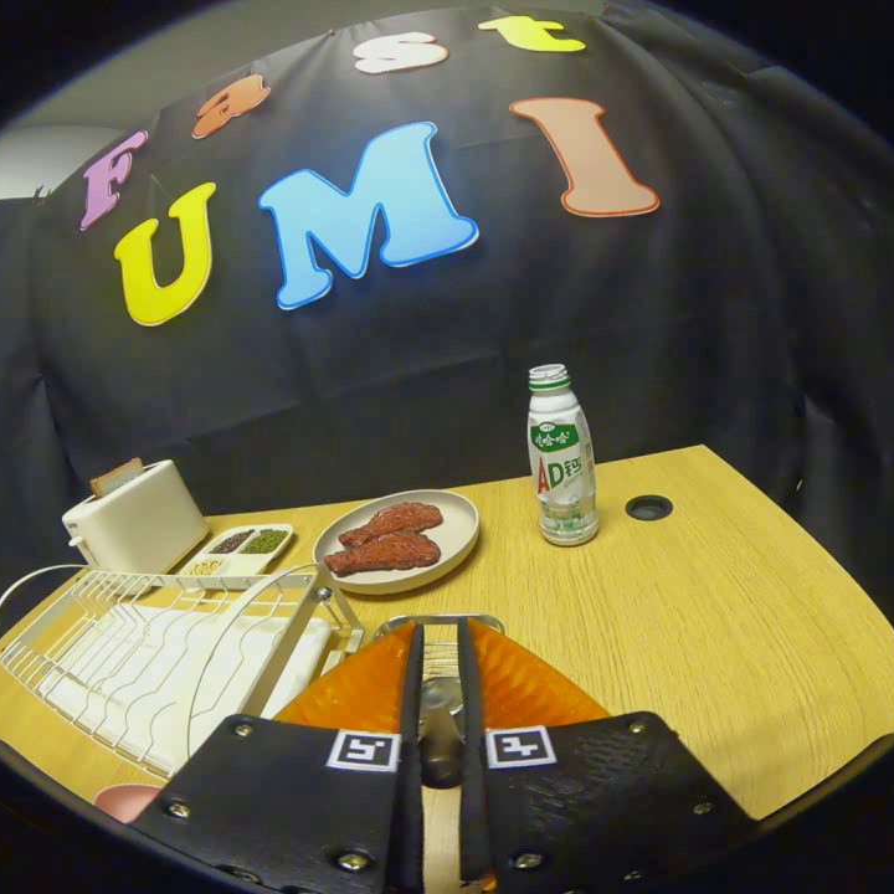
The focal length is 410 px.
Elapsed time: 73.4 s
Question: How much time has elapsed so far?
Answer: 73.4 s

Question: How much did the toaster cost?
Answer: I can't tell from the photo.

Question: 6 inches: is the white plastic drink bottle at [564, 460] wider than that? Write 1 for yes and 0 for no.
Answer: 0

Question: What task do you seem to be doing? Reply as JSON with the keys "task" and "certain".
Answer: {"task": "handling something at the gripper's jaws on a table set with food and kitchen items", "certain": false}

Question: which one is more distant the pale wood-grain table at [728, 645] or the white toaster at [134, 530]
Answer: the white toaster

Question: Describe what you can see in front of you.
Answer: A wooden table holds kitchen items, including a toaster with bread in it, a white dish rack, a divided dish of small foods, a plate with two pieces of browned meat and a white bottle. Behind it hangs a black cloth with colourful letters reading "Fast UMI". My black gripper with orange fingers is at the bottom of the view.

